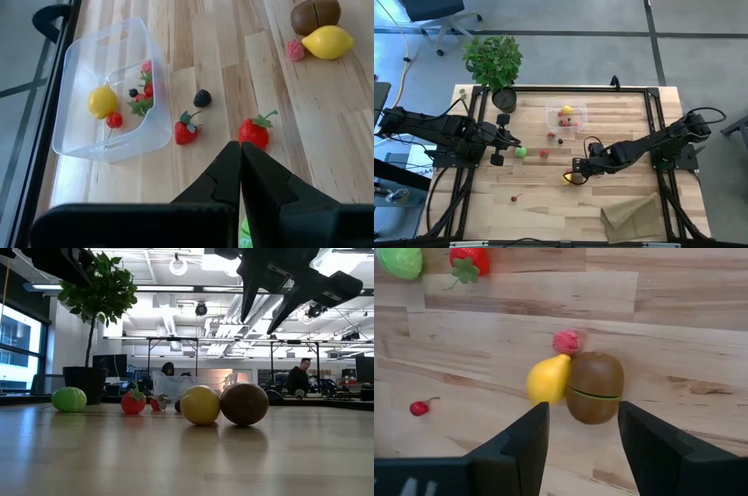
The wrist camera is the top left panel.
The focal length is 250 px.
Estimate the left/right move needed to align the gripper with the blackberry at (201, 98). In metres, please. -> 0.038 metres left
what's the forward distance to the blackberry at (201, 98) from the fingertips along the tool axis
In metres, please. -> 0.238 metres
